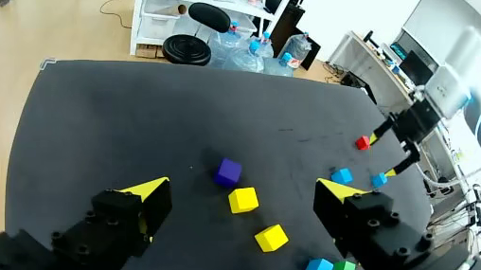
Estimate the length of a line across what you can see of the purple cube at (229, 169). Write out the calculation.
Actual span ≈ 3.8 cm
Edges: (223, 185), (233, 161)
Span in the image = √((233 - 223)² + (185 - 161)²) = 26 px
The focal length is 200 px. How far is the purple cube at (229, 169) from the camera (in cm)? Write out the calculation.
Distance = focal length × actual span / span in the image = 200 × 3.8 / 26 = 29.2 cm
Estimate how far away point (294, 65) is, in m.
2.133
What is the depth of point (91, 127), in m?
0.246
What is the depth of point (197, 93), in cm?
39.2
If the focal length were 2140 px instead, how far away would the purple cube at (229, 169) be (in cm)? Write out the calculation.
Distance = focal length × actual span / span in the image = 2140 × 3.8 / 26 = 312.8 cm
